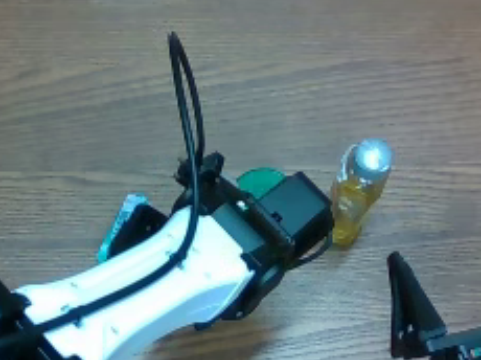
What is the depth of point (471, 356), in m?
0.683
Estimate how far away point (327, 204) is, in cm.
71.1
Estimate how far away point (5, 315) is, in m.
0.470
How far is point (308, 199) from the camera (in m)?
0.711
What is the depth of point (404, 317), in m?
0.735
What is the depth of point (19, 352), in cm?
49.1
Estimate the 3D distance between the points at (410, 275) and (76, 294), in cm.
31.5
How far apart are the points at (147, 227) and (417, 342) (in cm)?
23.3
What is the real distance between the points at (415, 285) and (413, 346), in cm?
4.7
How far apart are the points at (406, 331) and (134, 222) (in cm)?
23.0
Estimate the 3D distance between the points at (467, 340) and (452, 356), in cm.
1.6
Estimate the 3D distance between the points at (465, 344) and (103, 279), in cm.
29.7
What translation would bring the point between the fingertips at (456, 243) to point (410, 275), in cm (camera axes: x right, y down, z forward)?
-4.4, 2.2, -2.9
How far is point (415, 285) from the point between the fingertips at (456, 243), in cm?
6.3
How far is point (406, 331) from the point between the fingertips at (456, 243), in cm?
8.0
